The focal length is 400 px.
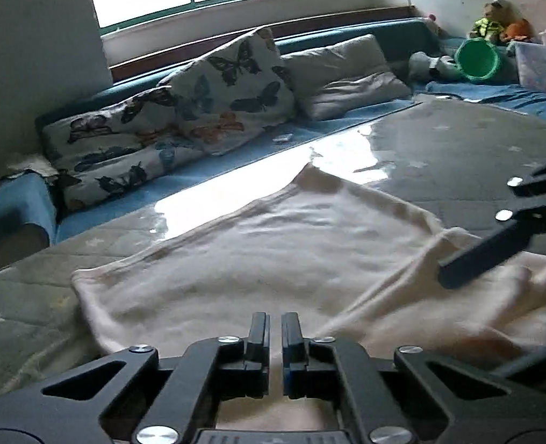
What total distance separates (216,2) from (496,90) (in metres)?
1.860

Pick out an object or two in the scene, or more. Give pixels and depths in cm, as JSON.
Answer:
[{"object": "cream cloth garment", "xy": [272, 255], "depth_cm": 33.2}, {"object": "green bucket", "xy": [479, 59], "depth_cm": 183.9}, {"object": "beige pillow", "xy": [347, 73], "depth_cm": 190.3}]

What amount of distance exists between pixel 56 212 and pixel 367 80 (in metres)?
1.545

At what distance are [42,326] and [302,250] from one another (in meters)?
0.243

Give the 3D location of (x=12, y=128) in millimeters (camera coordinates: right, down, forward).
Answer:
(-1237, -446, 1580)

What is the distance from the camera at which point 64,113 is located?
1613 millimetres

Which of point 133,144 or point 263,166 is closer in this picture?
point 263,166

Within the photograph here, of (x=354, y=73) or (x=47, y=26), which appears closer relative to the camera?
(x=47, y=26)

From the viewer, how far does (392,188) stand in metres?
0.402

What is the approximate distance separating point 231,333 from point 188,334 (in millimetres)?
31

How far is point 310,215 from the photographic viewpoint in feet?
1.228

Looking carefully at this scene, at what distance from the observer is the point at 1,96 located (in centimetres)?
150.3

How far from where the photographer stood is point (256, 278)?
0.313 m

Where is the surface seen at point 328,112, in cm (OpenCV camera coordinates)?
(25.2, -49.8, 176.4)

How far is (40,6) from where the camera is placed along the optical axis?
1.431 meters

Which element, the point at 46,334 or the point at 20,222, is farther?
the point at 20,222

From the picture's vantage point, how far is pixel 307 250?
0.329 metres

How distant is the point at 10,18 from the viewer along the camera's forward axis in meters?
1.381
